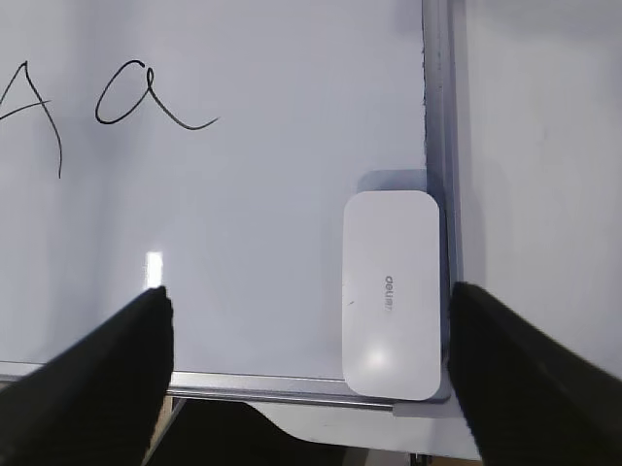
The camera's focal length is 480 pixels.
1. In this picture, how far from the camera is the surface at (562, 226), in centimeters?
Roughly 31.4 centimeters.
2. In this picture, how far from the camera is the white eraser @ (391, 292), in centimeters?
Roughly 29.6 centimeters.
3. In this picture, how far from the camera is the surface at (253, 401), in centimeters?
Roughly 34.2 centimeters.
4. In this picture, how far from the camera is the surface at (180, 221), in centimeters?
Roughly 37.6 centimeters.
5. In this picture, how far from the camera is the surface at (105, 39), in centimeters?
Roughly 40.6 centimeters.
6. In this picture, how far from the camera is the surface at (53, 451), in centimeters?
Roughly 6.8 centimeters.
